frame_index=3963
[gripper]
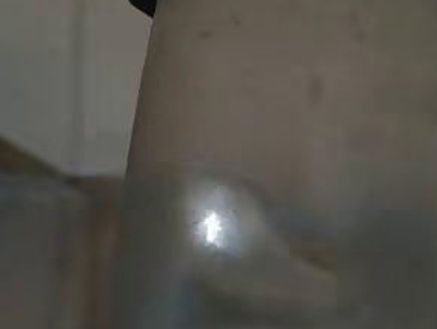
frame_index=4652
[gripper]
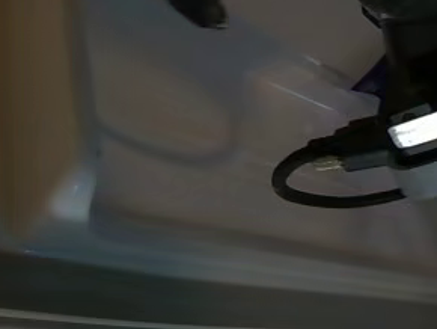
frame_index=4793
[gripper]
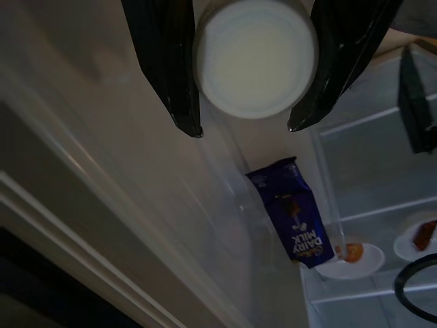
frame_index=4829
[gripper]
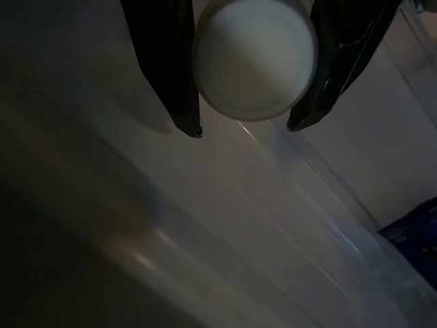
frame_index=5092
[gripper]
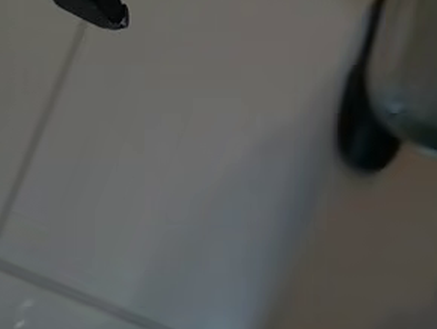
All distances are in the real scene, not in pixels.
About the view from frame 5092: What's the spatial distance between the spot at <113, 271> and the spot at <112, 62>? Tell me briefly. Just about 21.3 cm.
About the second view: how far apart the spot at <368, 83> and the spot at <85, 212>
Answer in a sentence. That's roughly 37.2 cm.
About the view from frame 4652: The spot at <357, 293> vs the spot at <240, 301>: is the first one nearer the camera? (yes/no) No.
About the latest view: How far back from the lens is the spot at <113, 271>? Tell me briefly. Estimated at 62.0 cm.
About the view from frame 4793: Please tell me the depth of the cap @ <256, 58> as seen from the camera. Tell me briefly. Depth: 7.4 cm.
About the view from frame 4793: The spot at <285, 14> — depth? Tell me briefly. Somewhere near 6.8 cm.
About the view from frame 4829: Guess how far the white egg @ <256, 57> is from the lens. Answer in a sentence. Its depth is about 6.8 cm.
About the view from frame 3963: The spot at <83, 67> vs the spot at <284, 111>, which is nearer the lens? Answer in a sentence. That's the spot at <284, 111>.
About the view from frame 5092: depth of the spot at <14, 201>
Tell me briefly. Around 62.9 cm.
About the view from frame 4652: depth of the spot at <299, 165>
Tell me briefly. Somewhere near 23.6 cm.
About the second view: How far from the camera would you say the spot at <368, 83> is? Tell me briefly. Around 53.2 cm.
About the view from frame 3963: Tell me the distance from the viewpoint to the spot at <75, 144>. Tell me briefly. About 81.6 cm from the camera.
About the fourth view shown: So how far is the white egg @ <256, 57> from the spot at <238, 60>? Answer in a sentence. My estimate is 0.4 cm.
